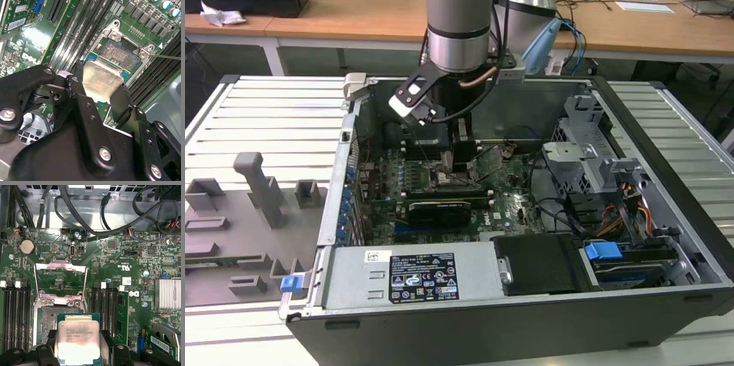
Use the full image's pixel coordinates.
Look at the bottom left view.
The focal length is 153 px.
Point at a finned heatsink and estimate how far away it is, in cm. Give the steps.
Position in the image: (172, 294)
Opposite edges: (172, 278), (172, 308)
Span in pixels = 308 - 278 = 30 px
Real span ~ 4.1 cm
Distance = focal length * real span / span in pixels = 153 * 4.1 / 30 = 20.9 cm
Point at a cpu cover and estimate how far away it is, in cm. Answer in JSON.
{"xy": [60, 266], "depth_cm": 21.8}
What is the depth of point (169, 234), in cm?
20.8
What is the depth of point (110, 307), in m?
0.213
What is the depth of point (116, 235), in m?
0.222
